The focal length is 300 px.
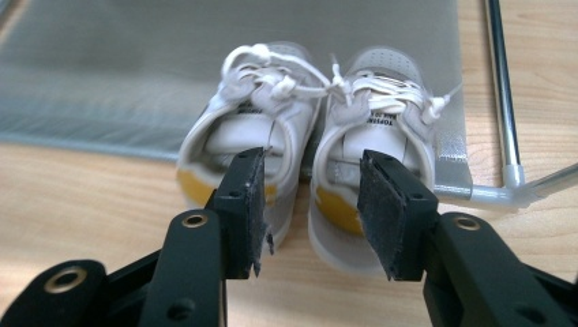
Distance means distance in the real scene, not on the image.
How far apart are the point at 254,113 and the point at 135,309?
114 millimetres

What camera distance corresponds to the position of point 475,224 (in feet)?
0.226

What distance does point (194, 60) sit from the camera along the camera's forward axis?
26.3cm

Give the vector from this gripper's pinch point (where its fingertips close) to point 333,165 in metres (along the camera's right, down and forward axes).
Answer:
(0.014, -0.005, 0.038)

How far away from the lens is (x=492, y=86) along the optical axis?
0.234m

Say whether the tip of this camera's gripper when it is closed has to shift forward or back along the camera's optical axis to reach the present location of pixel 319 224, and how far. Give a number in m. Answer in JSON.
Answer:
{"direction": "forward", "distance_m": 0.049}

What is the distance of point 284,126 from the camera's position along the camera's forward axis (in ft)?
0.501

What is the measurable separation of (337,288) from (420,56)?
0.641ft

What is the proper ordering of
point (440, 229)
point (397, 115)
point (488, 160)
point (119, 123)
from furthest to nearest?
point (119, 123)
point (488, 160)
point (397, 115)
point (440, 229)

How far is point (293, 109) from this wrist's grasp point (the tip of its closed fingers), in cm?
5.8

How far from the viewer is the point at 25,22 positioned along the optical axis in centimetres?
29.9

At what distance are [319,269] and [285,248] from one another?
0.085 feet

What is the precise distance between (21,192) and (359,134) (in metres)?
0.261

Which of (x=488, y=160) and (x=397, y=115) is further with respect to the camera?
(x=488, y=160)

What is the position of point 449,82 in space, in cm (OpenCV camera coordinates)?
(12.8, -6.5, 23.5)

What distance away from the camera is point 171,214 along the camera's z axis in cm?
21.4

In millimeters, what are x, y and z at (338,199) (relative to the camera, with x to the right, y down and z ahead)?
(25, 18, 148)

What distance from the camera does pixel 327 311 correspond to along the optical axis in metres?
0.183

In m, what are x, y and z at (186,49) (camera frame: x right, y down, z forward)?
(-0.093, -0.103, 0.268)

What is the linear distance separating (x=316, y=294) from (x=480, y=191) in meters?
0.126

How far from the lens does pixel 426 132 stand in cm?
14.3

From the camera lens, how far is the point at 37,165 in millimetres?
238

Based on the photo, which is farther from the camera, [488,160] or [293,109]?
[488,160]

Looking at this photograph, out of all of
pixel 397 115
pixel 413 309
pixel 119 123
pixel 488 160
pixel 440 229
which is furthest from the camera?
pixel 119 123

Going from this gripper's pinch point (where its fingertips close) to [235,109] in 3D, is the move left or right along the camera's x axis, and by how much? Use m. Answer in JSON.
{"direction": "left", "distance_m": 0.037}

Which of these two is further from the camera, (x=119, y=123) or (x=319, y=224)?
(x=119, y=123)

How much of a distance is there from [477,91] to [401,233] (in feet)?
0.691
